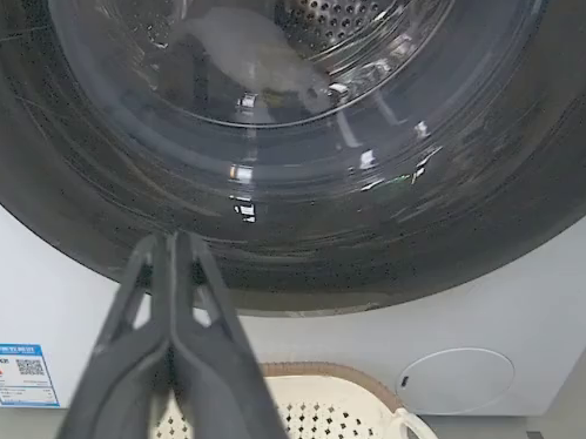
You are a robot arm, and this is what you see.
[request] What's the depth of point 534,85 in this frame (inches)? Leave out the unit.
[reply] 15.2
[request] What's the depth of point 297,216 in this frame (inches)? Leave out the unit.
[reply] 16.9
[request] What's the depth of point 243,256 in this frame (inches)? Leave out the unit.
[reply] 16.8
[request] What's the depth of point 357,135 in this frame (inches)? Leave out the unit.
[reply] 17.7
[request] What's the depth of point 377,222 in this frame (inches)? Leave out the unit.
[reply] 16.7
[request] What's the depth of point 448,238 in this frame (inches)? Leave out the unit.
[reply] 17.1
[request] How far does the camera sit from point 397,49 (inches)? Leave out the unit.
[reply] 16.8
